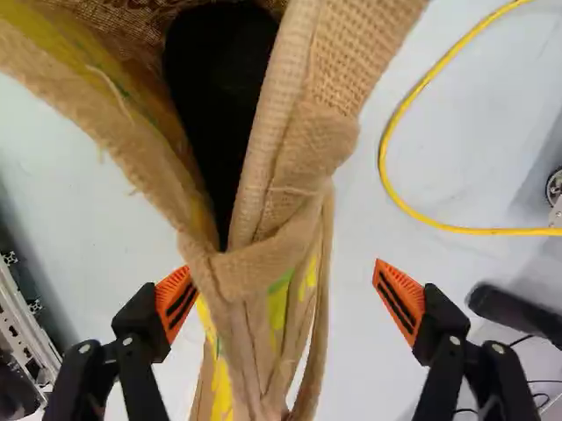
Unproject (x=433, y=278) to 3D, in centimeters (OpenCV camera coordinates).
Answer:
(29.5, 12.4, 42.9)

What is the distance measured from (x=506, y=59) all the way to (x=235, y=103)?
0.407 m

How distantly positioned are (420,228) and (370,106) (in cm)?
23.5

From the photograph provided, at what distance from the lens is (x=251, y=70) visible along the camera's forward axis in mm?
270

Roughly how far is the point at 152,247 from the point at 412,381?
697 mm

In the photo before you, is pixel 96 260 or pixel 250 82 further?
pixel 96 260

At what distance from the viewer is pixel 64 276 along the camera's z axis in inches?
15.06

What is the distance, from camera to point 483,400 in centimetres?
9.3

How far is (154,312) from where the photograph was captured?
115mm

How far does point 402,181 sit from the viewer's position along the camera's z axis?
0.355 m

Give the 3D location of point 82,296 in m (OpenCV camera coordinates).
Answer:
(-0.404, 0.153, 0.399)

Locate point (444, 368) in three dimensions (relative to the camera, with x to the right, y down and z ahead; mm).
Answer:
(69, 67, 91)

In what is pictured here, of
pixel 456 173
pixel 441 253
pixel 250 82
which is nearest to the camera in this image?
pixel 250 82

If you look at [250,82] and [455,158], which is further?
[455,158]

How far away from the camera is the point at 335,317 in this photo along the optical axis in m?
0.449

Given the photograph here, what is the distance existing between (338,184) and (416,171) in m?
0.133

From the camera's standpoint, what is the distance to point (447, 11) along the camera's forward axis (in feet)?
0.907

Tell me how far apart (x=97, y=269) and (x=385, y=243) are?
0.537m

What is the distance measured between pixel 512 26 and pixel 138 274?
0.729 meters

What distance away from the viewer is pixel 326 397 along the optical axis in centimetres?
53.8

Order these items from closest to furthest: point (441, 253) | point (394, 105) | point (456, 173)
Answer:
1. point (394, 105)
2. point (456, 173)
3. point (441, 253)

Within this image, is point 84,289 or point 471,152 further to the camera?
point 84,289

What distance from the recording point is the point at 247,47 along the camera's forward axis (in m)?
0.261
